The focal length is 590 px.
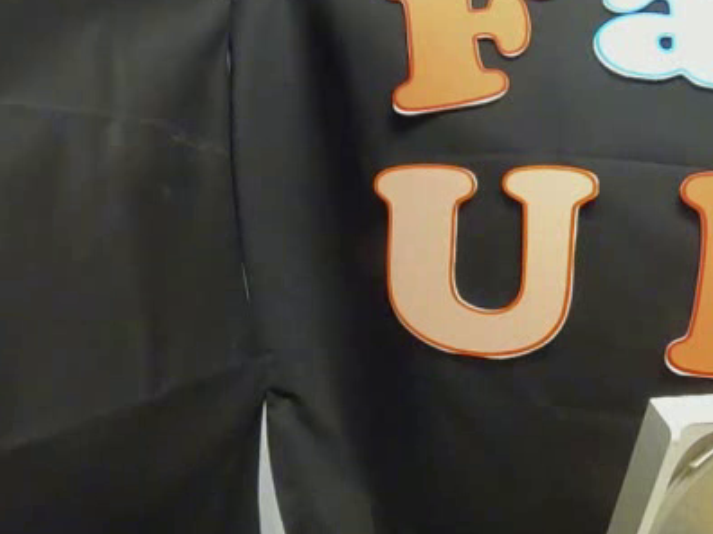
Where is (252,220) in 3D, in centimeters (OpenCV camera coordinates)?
(-17.1, -9.1, 93.9)

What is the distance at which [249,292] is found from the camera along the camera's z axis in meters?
0.938

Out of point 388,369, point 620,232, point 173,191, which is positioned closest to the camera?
point 620,232

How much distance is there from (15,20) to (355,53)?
540 mm

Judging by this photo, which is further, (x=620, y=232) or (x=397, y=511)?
(x=397, y=511)

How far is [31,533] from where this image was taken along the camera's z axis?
45.3cm

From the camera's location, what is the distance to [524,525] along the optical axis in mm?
742

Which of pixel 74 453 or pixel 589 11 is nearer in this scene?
pixel 74 453

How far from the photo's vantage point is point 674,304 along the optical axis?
0.645 metres

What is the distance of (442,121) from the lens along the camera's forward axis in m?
0.821

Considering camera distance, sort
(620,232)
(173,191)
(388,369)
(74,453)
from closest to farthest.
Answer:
(74,453), (620,232), (173,191), (388,369)

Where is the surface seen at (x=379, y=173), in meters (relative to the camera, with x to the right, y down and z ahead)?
(0.032, -0.164, 0.871)

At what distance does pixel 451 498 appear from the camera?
2.698 feet

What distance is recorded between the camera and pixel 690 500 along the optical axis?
0.315 meters

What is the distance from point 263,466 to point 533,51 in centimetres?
87.3

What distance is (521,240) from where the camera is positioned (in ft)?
2.468

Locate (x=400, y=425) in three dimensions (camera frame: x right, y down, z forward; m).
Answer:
(0.068, 0.285, 0.878)

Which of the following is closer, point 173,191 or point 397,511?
point 173,191

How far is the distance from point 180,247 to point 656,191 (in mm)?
641

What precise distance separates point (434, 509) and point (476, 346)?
0.330 meters

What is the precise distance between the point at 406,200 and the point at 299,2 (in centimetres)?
50.4

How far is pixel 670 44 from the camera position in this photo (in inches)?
26.53

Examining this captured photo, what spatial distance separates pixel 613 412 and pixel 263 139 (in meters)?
0.728
